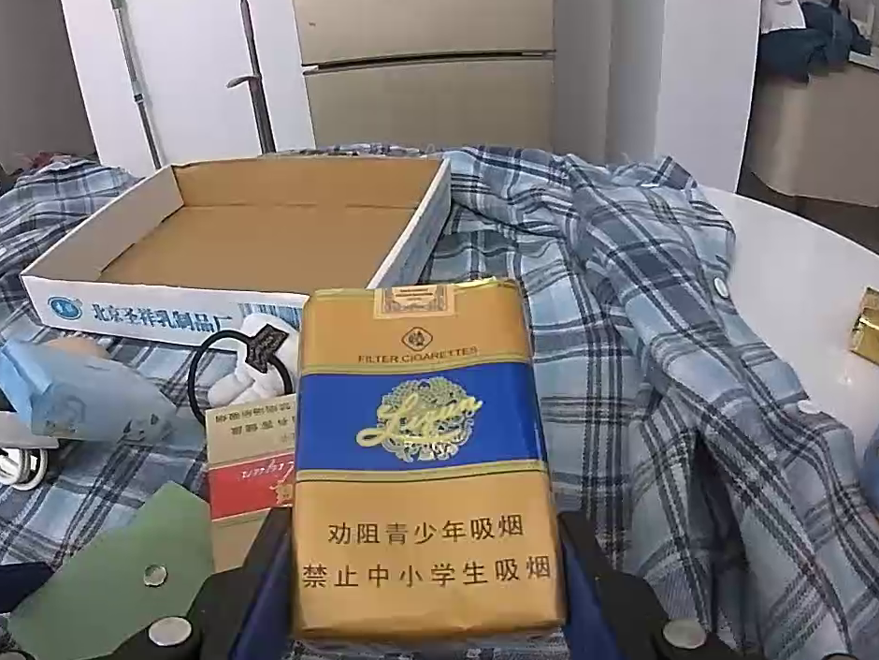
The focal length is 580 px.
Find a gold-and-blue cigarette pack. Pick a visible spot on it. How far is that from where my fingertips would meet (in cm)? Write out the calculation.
Where the fingertips would meet: pixel (424, 533), depth: about 12.9 cm
Gold-and-blue cigarette pack: pixel (424, 520), depth: about 10.5 cm
Forward = object depth - fingertip depth = 10.5 - 12.9 = -2.4 cm
Right of the fingertips: about 0.0 cm
Down from the fingertips: about -0.9 cm
Distance = sqrt(forward^2 + right^2 + down^2) = sqrt((-2.4)^2 + 0.0^2 + (-0.9)^2) = 2.6 cm
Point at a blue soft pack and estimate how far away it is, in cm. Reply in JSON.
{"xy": [65, 393], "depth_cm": 18.1}
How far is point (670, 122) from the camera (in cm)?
114.3
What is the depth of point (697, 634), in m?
0.07
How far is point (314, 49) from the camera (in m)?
1.04
